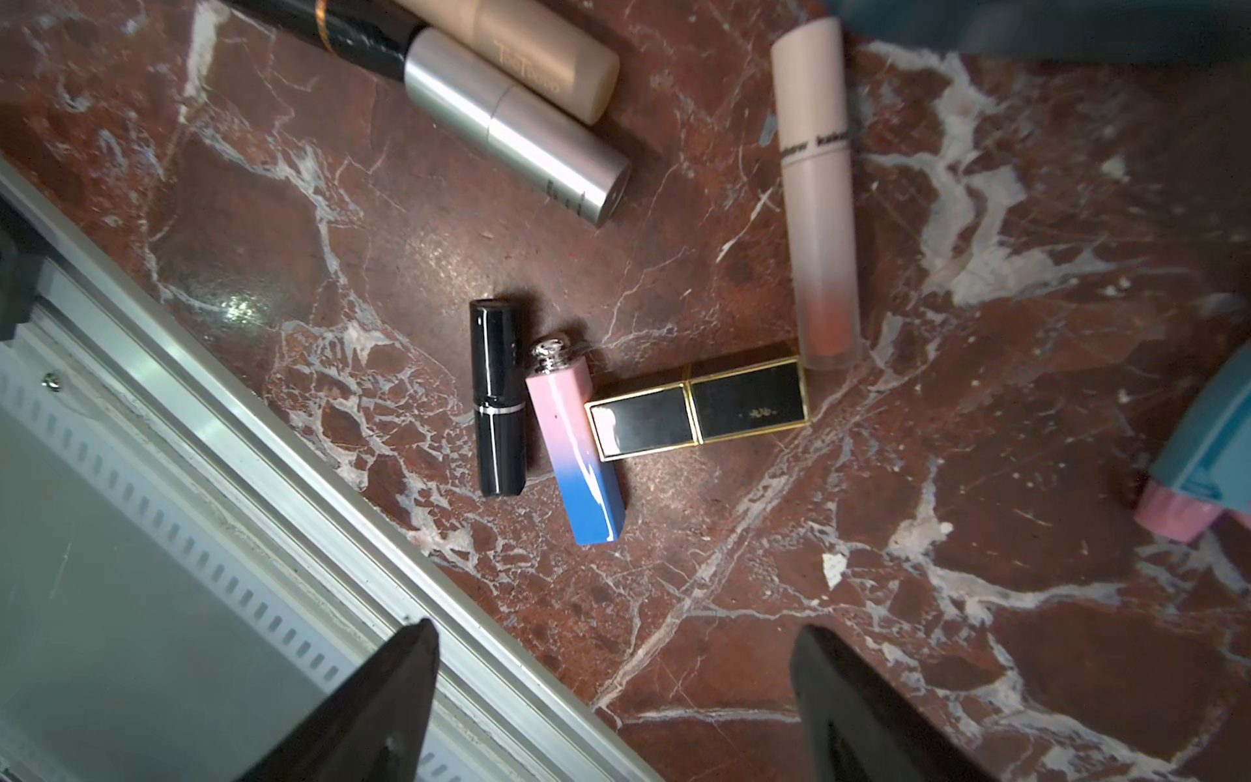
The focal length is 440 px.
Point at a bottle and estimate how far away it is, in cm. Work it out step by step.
Position in the image: (558, 381)
Endpoints: (547, 338), (601, 542)
Span in the image = sqrt((601 - 547)^2 + (542 - 338)^2) = 211 px
Physical span: about 7.9 cm
Depth = focal length * physical span / span in the image = 440 * 7.9 / 211 = 16.5 cm
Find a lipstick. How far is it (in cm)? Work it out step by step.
Position in the image: (492, 313)
Endpoints: (494, 299), (505, 495)
Span in the image = sqrt((505 - 494)^2 + (495 - 299)^2) = 196 px
Physical span: about 7.4 cm
Depth = focal length * physical span / span in the image = 440 * 7.4 / 196 = 16.6 cm
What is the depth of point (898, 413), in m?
0.160
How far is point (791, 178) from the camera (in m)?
0.133
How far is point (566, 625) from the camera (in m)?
0.223
